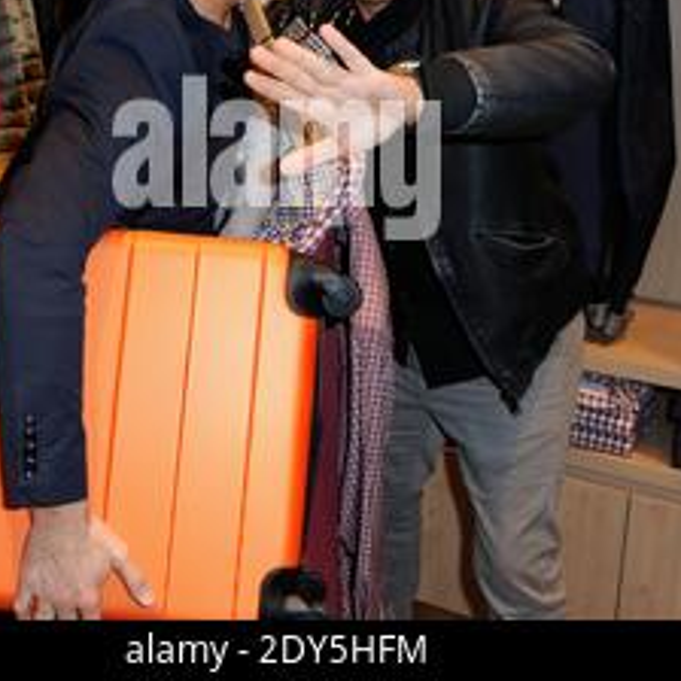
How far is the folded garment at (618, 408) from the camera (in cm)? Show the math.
Edges: (617, 377), (600, 452)
Actual size ≈ 14.0 cm
Apparent size = √((617 − 600)² + (452 − 377)²) = 77 px
Focal length ≈ 1080 px
Distance from the camera = focal length × actual size / apparent size = 1080 × 14.0 / 77 = 196.4 cm
